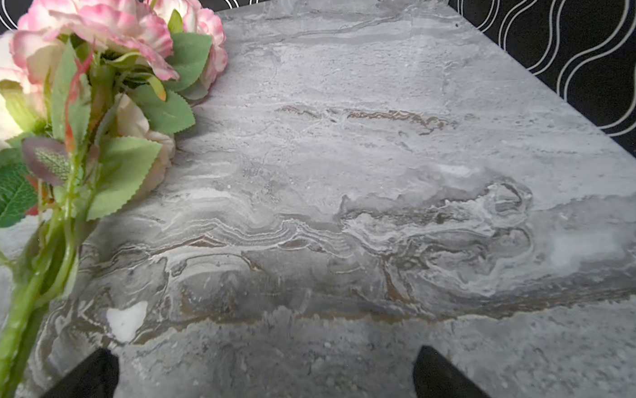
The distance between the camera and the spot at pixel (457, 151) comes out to 0.207 metres.
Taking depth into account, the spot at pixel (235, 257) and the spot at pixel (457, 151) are 0.150 metres apart.
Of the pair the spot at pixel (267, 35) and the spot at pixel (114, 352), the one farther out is the spot at pixel (267, 35).
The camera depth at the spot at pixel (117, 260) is 0.154 metres.
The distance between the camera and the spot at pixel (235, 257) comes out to 0.159 metres.
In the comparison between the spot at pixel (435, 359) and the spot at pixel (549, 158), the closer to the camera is the spot at pixel (435, 359).
